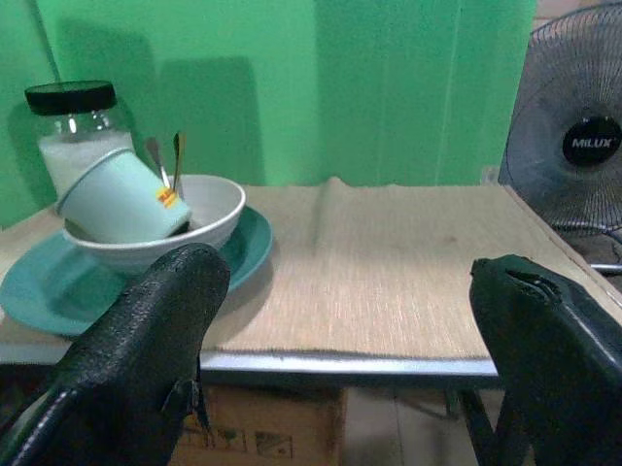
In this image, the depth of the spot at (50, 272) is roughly 35 cm.
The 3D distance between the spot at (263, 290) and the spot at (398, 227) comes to 18 cm.
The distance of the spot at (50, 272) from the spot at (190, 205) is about 14 cm.
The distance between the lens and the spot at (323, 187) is 54 cm.
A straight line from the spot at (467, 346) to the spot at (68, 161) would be 47 cm long.
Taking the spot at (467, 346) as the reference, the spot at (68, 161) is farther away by 19 cm.
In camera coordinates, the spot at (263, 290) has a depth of 34 cm.
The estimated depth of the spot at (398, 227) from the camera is 44 cm.
